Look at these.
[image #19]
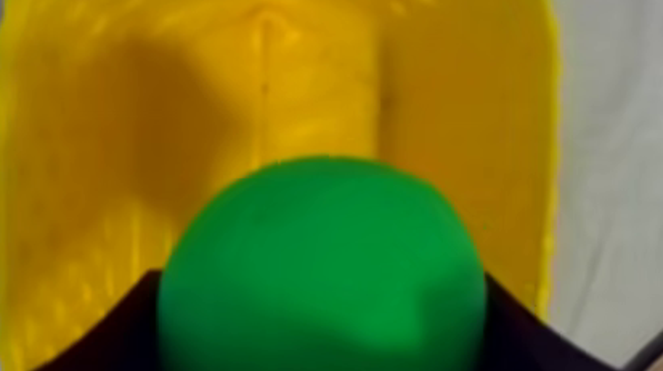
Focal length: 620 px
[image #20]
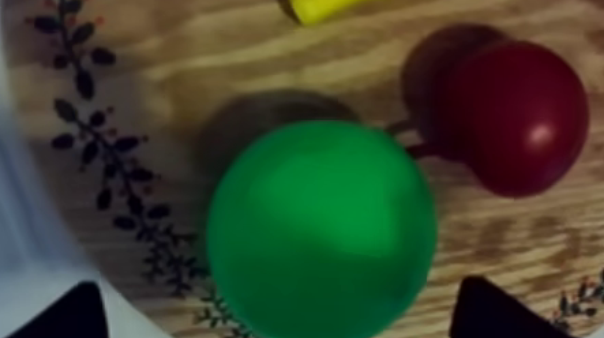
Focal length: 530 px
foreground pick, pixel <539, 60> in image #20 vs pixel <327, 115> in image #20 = pixel <539, 60> in image #20
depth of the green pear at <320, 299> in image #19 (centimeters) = 10.7
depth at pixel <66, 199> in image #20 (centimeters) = 16.8
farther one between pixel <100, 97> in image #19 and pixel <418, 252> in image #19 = pixel <100, 97> in image #19
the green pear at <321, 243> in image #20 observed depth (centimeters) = 14.1
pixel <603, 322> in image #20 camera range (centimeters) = 23.2
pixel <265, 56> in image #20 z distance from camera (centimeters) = 17.3
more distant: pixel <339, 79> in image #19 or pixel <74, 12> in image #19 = pixel <339, 79> in image #19
